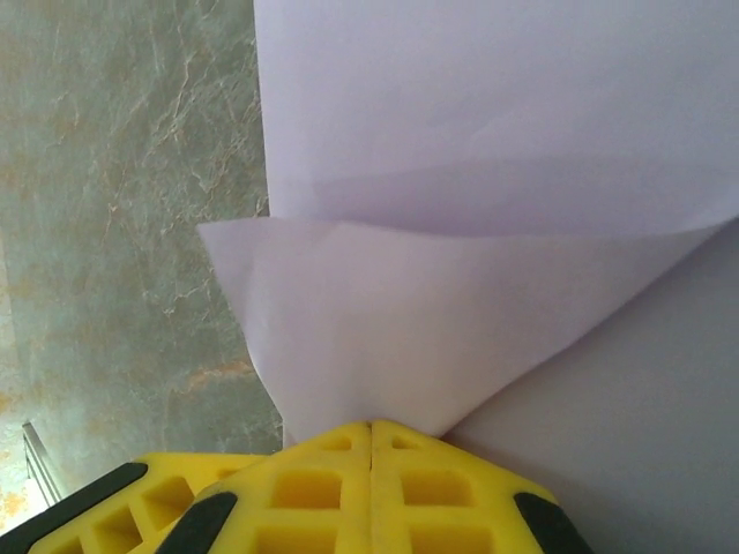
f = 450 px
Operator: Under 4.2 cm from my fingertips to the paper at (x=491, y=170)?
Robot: no
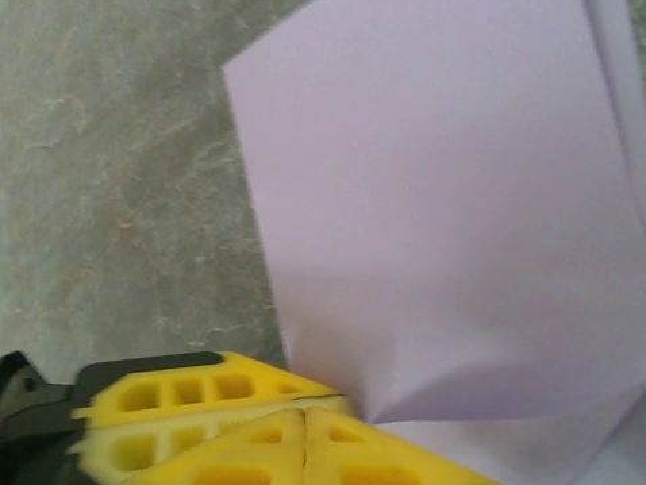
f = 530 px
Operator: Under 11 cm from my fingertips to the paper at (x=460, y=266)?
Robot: yes
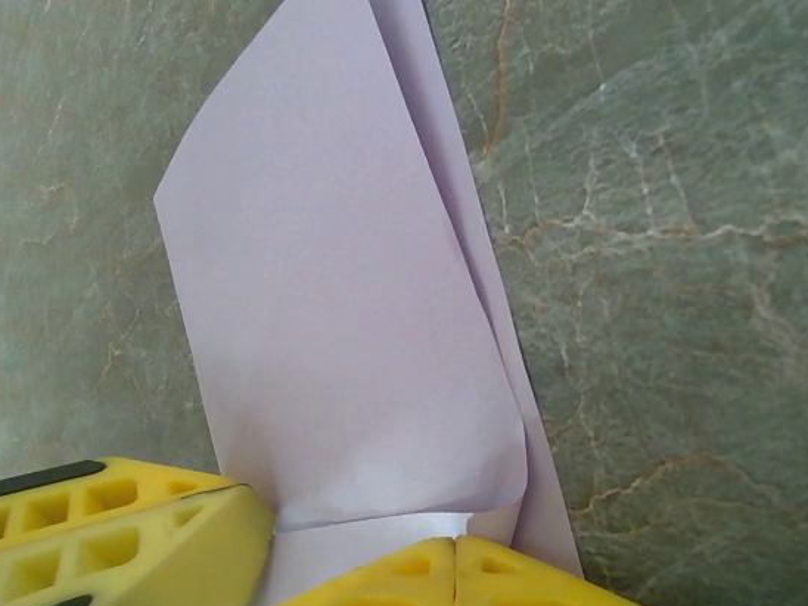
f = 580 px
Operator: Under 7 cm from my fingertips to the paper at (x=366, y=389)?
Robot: yes
